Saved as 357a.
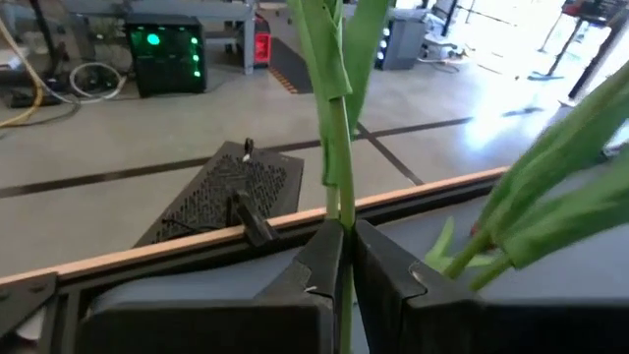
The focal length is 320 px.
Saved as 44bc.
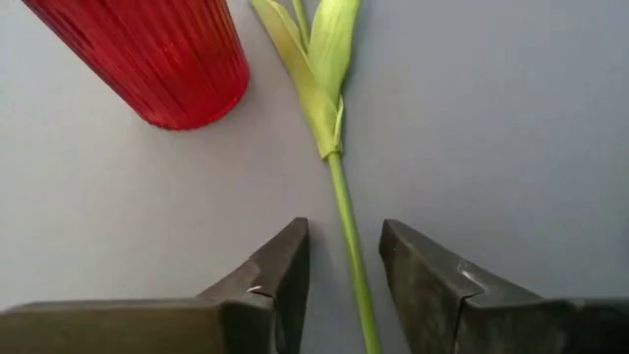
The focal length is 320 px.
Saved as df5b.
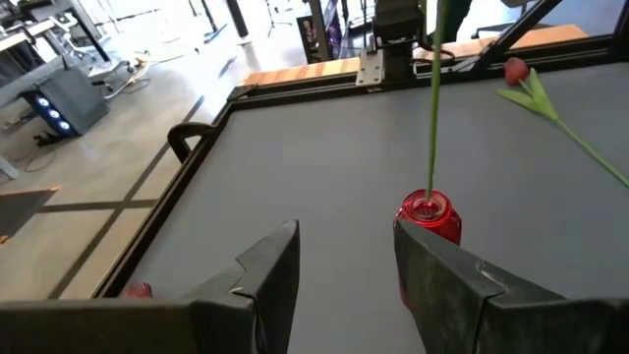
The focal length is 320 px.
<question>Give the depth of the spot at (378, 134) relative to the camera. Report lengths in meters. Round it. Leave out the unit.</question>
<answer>0.53</answer>
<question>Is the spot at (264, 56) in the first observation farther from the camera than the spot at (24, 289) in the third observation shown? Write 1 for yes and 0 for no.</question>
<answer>1</answer>
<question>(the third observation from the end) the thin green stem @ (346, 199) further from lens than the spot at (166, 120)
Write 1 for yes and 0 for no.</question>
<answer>0</answer>
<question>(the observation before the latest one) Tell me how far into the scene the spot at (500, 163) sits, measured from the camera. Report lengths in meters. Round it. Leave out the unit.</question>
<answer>0.10</answer>
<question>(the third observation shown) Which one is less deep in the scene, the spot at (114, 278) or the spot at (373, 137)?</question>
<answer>spot at (114, 278)</answer>
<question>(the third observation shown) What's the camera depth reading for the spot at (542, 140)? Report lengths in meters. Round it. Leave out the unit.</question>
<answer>0.44</answer>
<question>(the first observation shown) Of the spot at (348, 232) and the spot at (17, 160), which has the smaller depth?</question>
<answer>spot at (348, 232)</answer>
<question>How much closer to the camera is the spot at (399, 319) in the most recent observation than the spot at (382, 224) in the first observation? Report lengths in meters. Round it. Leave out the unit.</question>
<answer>0.06</answer>
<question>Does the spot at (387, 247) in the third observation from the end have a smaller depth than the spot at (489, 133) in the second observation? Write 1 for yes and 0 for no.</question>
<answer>1</answer>
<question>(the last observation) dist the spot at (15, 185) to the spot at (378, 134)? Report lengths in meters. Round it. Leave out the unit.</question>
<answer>3.08</answer>
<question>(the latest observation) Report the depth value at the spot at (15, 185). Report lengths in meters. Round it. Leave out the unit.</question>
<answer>2.42</answer>
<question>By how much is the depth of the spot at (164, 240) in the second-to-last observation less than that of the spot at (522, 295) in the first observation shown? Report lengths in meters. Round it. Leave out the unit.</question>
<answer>0.21</answer>
